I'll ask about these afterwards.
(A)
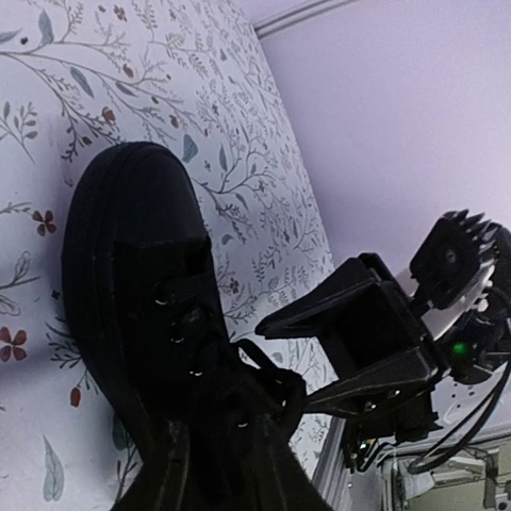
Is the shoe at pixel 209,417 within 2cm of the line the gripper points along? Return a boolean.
False
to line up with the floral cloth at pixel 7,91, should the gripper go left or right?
Left.
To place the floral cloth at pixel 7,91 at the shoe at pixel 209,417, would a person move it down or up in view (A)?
Down.
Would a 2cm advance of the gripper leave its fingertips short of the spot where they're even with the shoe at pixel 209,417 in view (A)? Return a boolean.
True
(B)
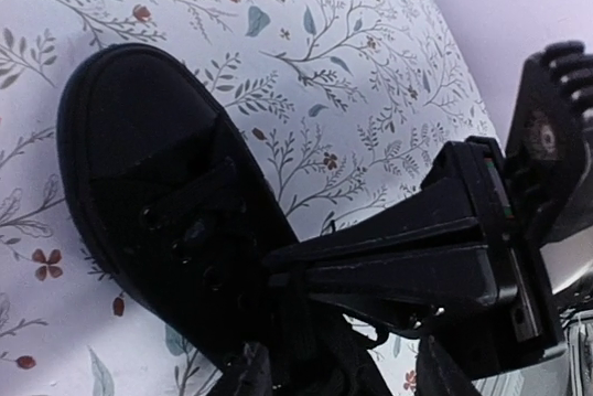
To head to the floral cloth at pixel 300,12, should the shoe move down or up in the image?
Up.
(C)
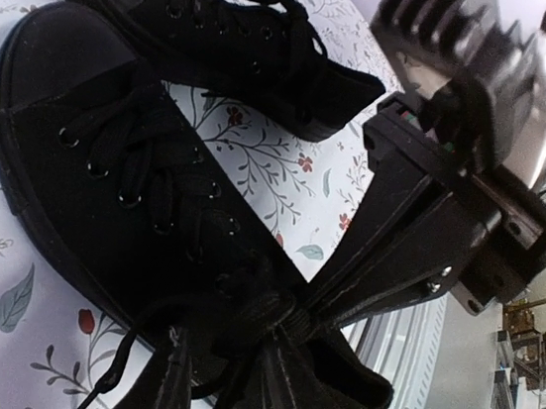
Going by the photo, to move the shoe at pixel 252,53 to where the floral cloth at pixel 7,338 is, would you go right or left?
Left.
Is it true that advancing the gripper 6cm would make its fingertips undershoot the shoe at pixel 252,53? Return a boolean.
True
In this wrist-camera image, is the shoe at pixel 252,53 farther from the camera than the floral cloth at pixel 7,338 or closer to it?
Farther.
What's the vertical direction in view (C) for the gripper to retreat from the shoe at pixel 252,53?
Down.
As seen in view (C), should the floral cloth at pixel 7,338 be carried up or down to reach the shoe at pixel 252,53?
Up.
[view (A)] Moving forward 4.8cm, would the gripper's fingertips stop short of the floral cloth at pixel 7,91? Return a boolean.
True
